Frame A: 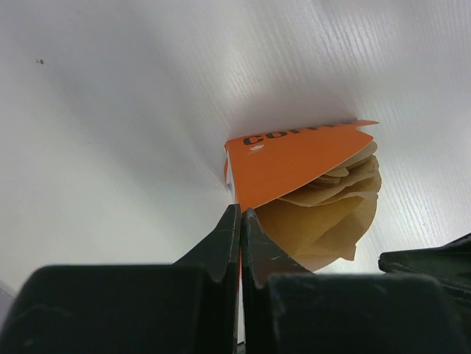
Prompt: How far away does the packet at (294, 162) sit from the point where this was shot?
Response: About 20.2 centimeters.

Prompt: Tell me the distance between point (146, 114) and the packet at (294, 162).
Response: About 13.1 centimeters.

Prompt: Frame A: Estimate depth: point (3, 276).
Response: About 30.1 centimeters.

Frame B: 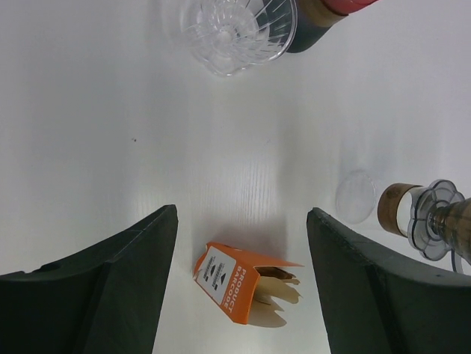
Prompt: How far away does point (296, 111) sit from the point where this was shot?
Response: About 41.5 centimeters.

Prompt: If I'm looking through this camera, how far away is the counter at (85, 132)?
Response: About 32.3 centimeters.

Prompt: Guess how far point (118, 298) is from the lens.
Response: About 8.2 centimeters.

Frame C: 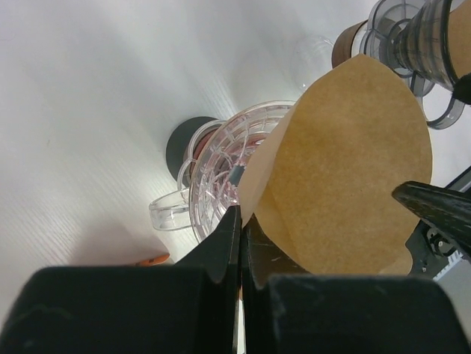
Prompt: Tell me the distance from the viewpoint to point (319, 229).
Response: About 14.0 centimeters.

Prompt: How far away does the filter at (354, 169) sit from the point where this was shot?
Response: About 14.0 centimeters.

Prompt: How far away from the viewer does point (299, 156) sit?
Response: About 13.0 centimeters.

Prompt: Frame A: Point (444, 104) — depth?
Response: About 26.9 centimeters.

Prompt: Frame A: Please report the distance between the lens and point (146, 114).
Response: About 24.6 centimeters.

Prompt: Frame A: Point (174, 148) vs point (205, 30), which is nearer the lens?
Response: Point (205, 30).

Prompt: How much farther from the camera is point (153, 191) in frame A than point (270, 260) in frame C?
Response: 19.5 centimeters.

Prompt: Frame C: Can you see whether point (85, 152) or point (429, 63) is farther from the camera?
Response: Point (85, 152).

